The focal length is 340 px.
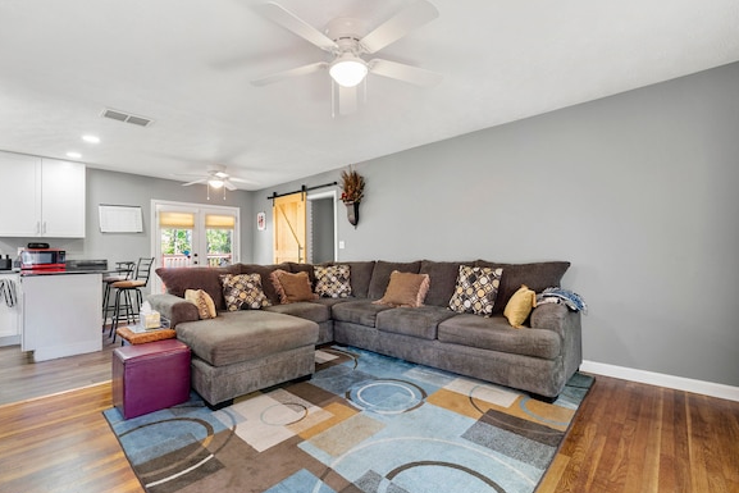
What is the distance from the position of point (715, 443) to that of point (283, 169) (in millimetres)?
5737

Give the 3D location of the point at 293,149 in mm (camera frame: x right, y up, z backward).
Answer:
(-1058, 1349, -4722)

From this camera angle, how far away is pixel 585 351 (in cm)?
330

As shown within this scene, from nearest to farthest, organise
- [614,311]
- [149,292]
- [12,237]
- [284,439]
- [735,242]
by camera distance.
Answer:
[284,439] < [735,242] < [614,311] < [12,237] < [149,292]

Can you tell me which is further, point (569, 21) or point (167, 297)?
point (167, 297)

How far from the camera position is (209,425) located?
2.22 m

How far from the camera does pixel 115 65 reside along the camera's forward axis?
253 centimetres

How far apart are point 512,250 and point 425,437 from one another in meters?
2.41

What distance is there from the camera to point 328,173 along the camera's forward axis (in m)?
5.97

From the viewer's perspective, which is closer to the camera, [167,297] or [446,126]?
[167,297]

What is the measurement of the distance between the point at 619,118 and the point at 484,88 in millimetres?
1286

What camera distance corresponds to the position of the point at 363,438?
2071mm

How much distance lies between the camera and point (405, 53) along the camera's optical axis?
96.9 inches

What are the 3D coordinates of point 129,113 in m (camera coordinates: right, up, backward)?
(-2.43, 1.35, -3.39)

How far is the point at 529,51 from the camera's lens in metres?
2.48

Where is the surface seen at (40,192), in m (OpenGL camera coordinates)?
(-4.68, 0.76, -4.71)

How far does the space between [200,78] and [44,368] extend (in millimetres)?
3252

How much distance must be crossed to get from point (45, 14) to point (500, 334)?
3.74 m

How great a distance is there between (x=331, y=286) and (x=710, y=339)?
3.79 metres

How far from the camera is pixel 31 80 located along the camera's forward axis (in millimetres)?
2701

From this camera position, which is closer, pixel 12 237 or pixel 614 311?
pixel 614 311

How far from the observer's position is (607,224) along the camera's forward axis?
3.22m

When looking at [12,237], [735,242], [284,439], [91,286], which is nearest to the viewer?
[284,439]
